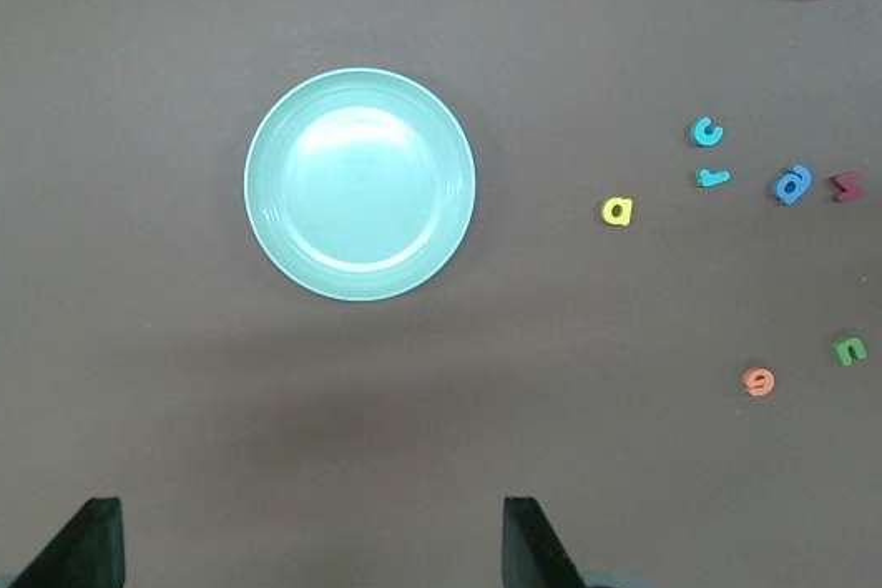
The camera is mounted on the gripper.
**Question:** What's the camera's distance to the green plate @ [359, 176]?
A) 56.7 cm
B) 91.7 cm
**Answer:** A

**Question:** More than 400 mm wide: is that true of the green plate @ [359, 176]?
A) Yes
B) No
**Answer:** B

